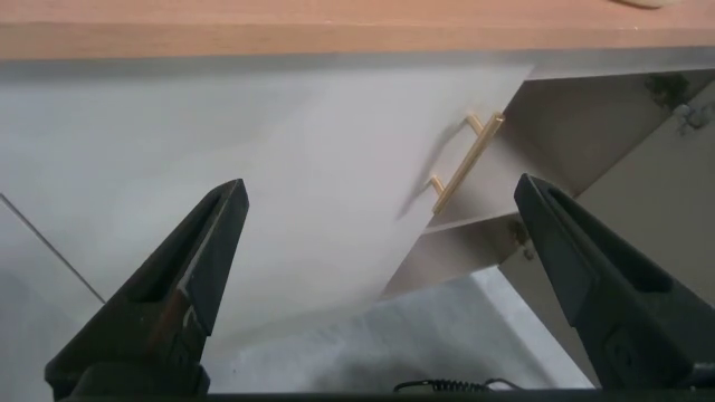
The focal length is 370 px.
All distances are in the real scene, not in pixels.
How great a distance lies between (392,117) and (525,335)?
2.949 feet

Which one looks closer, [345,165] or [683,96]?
[345,165]

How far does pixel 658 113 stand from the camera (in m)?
0.547

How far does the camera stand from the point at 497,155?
28.91 inches

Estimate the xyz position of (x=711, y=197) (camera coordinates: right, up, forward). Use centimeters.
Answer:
(51.6, 1.3, 52.2)

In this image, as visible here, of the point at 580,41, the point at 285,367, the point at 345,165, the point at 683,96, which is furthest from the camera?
the point at 285,367

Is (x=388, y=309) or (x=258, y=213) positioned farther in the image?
(x=388, y=309)

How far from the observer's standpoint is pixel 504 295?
1019 millimetres

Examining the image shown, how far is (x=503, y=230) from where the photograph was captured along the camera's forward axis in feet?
2.883

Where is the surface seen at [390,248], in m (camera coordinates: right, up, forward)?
(0.048, -0.062, 0.525)

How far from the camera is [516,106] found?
2.621 feet

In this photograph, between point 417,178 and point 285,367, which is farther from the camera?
point 285,367

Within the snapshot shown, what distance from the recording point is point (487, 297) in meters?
1.004

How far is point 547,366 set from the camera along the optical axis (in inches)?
36.50

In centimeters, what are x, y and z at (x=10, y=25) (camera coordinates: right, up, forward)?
(-11.0, 5.8, 11.4)

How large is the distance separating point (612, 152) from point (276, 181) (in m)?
0.607

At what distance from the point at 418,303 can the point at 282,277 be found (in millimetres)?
573

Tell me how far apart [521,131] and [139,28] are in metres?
0.807

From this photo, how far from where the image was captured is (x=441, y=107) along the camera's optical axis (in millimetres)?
303

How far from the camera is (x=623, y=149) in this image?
604 millimetres

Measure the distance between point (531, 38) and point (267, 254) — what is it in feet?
1.006

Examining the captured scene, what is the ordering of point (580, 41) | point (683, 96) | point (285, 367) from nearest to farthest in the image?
point (580, 41), point (683, 96), point (285, 367)

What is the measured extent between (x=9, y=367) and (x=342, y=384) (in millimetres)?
653
